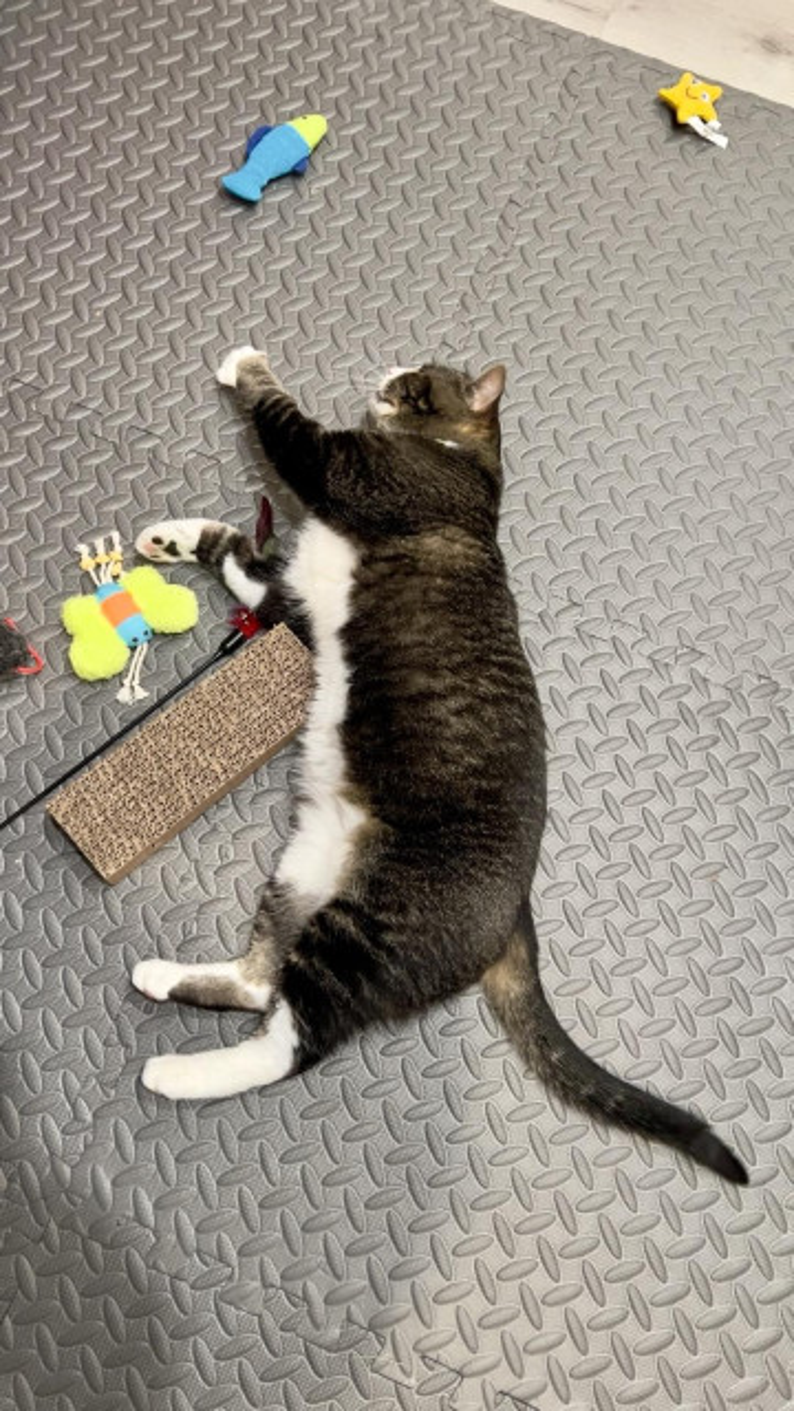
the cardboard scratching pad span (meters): 0.2
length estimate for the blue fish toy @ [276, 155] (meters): 0.1
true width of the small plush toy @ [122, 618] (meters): 0.1
